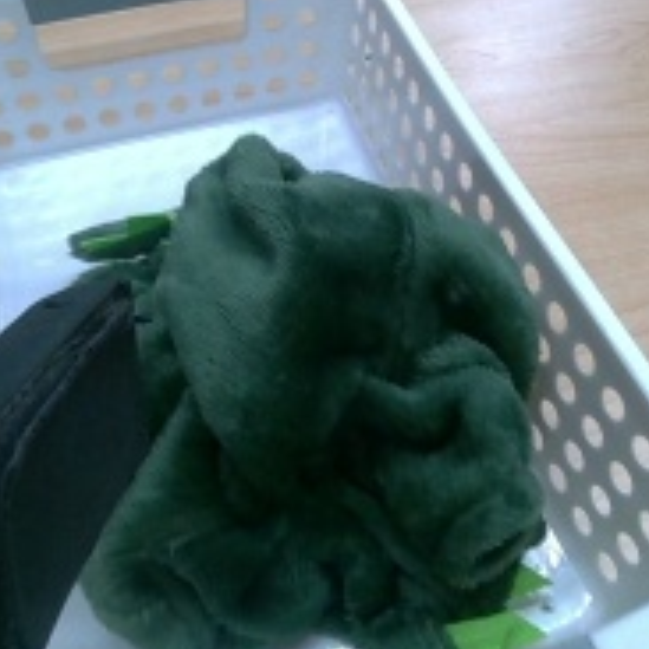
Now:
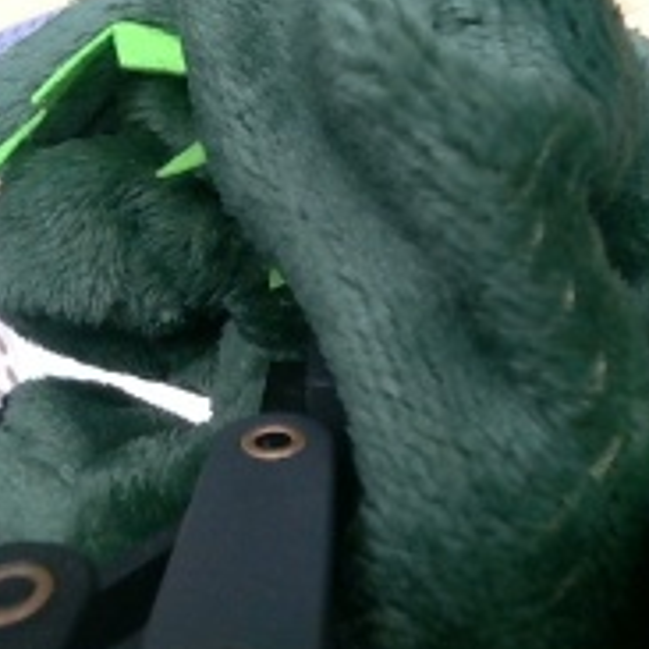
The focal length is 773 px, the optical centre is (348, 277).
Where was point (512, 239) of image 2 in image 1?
moved
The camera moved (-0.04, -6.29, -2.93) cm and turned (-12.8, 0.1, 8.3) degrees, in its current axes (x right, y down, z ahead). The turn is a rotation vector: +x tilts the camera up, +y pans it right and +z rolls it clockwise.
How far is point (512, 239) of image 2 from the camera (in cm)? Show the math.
Same point in image 1: it moved, so can't triangulate
Estimated depth ≈ 6.8 cm
